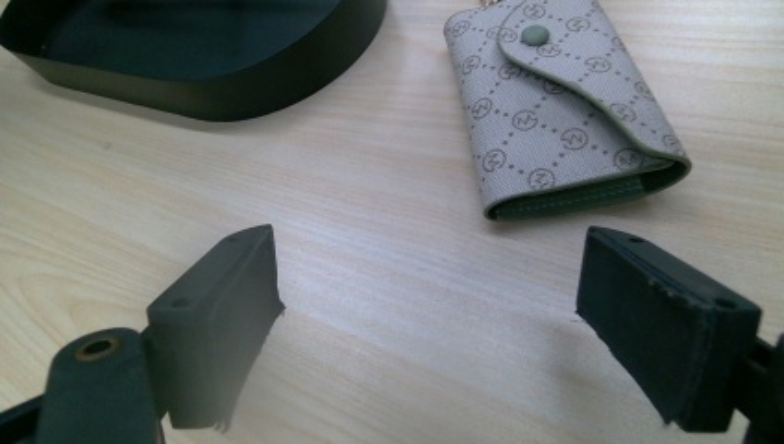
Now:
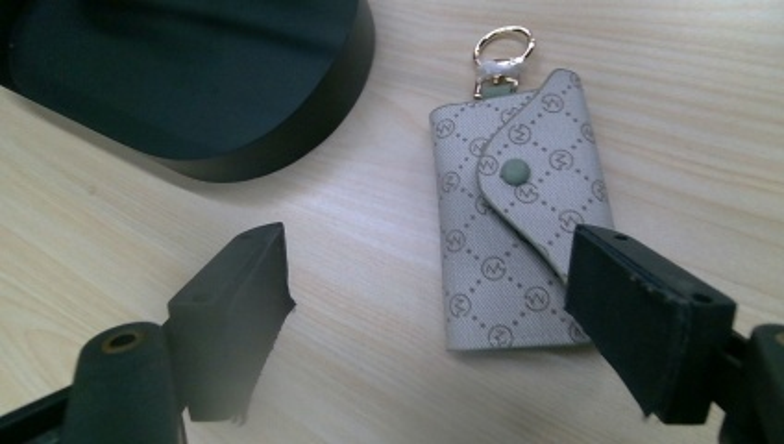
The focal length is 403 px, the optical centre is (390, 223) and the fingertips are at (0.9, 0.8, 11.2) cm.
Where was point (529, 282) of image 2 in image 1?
[564, 125]
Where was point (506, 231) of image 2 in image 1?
[533, 87]
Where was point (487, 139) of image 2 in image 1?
[502, 22]
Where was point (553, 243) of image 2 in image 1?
[583, 80]
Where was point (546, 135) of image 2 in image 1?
[560, 10]
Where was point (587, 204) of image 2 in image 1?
[610, 52]
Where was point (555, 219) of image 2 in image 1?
[581, 64]
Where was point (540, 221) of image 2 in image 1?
[567, 66]
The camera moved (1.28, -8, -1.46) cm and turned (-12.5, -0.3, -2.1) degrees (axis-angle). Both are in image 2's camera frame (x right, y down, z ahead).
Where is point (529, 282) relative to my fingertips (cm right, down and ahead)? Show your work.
In image 1: (564, 125)
Lens distortion: small
Without the rotation = (564, 125) rotated by (12.5, 0.3, 2.1) degrees = (586, 32)
Disparity in y = 32 − 282 = -250 px
Pixels from centre = 32 − 223 = -191 px
Depth = (focal length × move down − pixels from centre × move ahead) / disparity = (403 × (-8) − (-191) × (-1.46)) / (-250) = (-3224 − 278.86) / (-250) = -3502.86 / (-250) = 14.0 cm
Right of the camera = (x − centre x) × depth / focal length = (529 − 390) × 14.0 / 403 = 4.8 cm
Down from the camera = (y − centre y) × depth / focal length = (282 − 223) × 14.0 / 403 = 2.0 cm
Offset = (right, down, depth) − fingertips = (4.8, 2.0, 14.0) − (0.9, 0.8, 11.2) = (3.9, 1.2, 2.8) cm
Between the fingers? no
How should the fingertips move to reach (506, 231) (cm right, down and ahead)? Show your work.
In image 1: (533, 87)
Lens distortion: small
Without the rotation = (533, 87) rotated by (12.5, 0.3, 2.1) degrees = (558, -15)
Disparity in y = -15 − 231 = -246 px
Pixels from centre = -15 − 223 = -238 px
Depth = (focal length × move down − pixels from centre × move ahead) / disparity = (403 × (-8) − (-238) × (-1.46)) / (-246) = (-3224 − 347.48) / (-246) = -3571.48 / (-246) = 14.5 cm
Right of the camera = (x − centre x) × depth / focal length = (506 − 390) × 14.5 / 403 = 4.2 cm
Down from the camera = (y − centre y) × depth / focal length = (231 − 223) × 14.5 / 403 = 0.3 cm
Offset = (right, down, depth) − fingertips = (4.2, 0.3, 14.5) − (0.9, 0.8, 11.2) = (3.3, -0.5, 3.3) cm
Between the fingers? no
